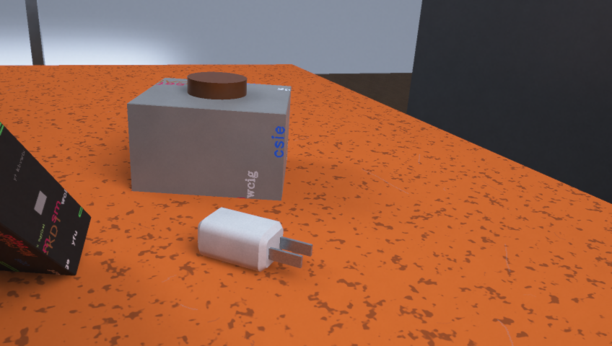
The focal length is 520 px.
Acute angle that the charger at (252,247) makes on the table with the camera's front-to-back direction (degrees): 69°
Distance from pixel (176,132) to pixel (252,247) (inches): 4.4 in
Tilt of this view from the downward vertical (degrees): 69°
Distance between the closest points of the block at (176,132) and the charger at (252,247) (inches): 2.2 in
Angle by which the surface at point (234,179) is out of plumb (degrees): 0°
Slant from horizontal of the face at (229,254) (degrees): 89°
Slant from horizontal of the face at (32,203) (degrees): 90°
